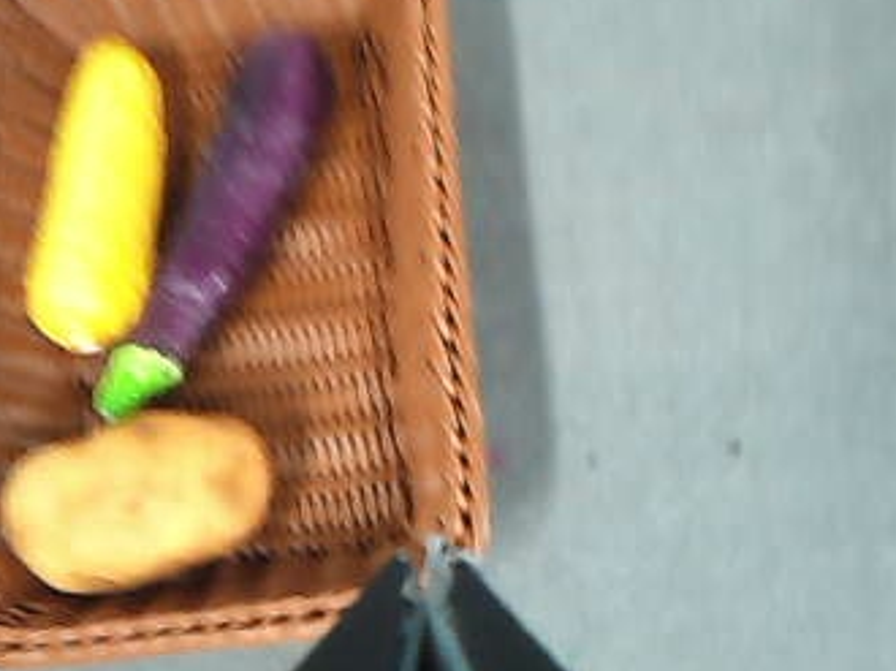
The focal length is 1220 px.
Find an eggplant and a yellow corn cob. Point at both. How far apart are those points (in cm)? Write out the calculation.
Eggplant: at (283, 93), depth ~ 47.9 cm
Yellow corn cob: at (96, 248), depth ~ 46.5 cm
Gap in the image plane ~ 9.3 cm
Depth gap = 47.9 - 46.5 = 1.4 cm
Distance = sqrt(gap in the image plane**2 + depth gap**2) = sqrt(9.3**2 + 1.4**2) = 9.4 cm
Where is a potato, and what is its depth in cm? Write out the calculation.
Location: (161, 493)
Opposite edges: (12, 543), (266, 456)
Apparent size = sqrt((266 - 12)**2 + (543 - 456)**2) = 268 px
Physical size ~ 9.2 cm
Depth = focal length * physical size / apparent size = 1220 * 9.2 / 268 = 41.9 cm
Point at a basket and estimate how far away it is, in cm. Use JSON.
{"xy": [343, 351], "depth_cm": 48.7}
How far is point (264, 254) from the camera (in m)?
0.50
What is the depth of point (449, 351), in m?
0.42
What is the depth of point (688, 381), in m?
0.47
